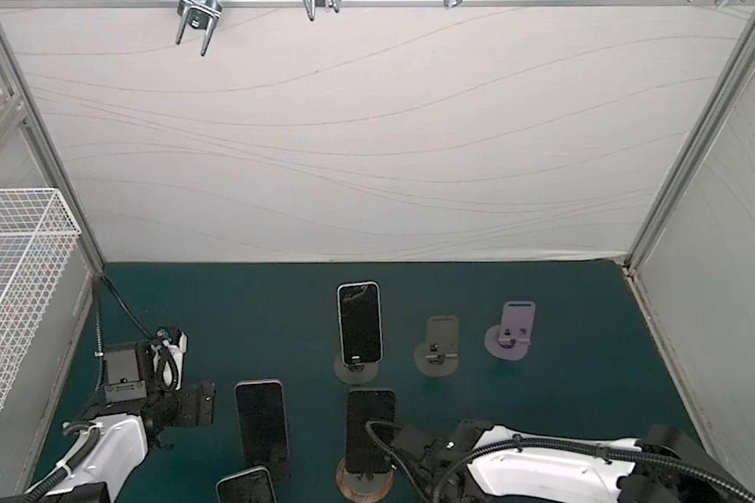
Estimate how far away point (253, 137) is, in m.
1.039
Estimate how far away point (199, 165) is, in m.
1.088
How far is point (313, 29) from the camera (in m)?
0.891
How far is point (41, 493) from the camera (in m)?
0.478
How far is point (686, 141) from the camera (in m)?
1.057
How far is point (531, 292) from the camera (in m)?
1.226
